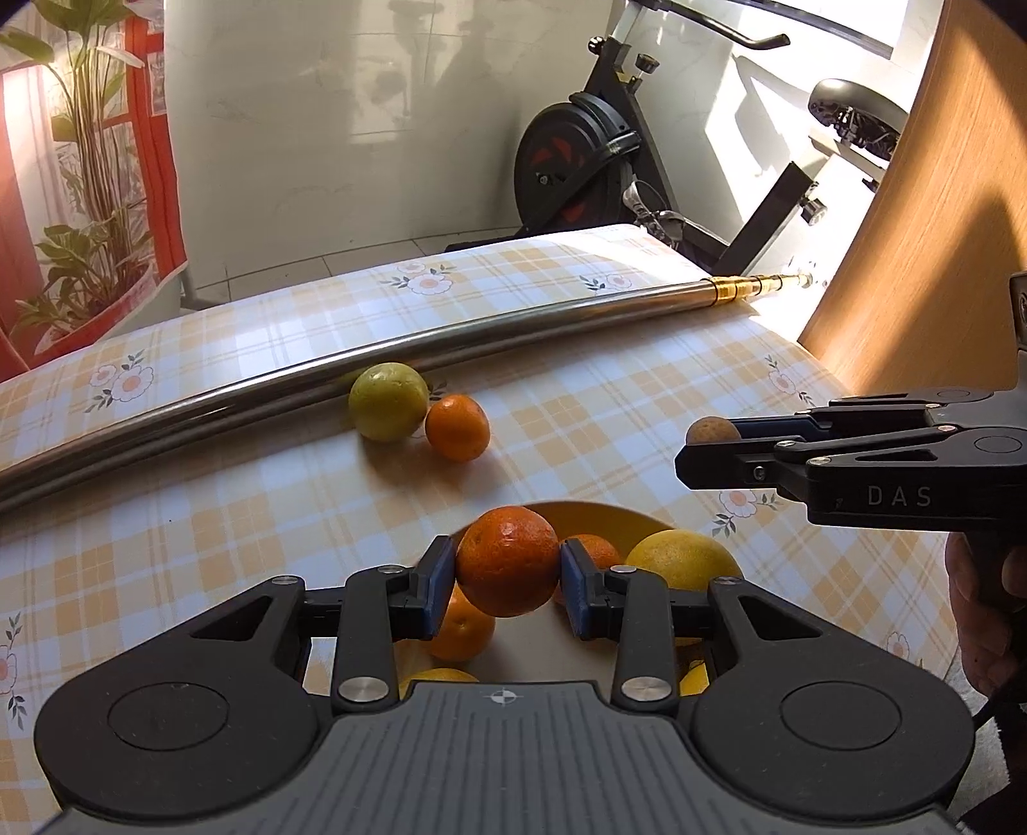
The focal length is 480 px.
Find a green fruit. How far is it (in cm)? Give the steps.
Location: (390, 392)
Endpoints: (348, 402), (428, 402)
Size in pixels = 428 - 348 = 80 px
Physical size ~ 4.5 cm
Depth = focal length * physical size / size in pixels = 480 * 4.5 / 80 = 27.0 cm
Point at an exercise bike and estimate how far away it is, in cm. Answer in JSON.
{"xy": [590, 166], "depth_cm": 100.7}
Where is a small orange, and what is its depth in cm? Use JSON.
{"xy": [465, 633], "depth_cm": 17.7}
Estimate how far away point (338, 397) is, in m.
0.29
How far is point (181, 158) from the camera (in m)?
0.83
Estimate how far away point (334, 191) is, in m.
1.16
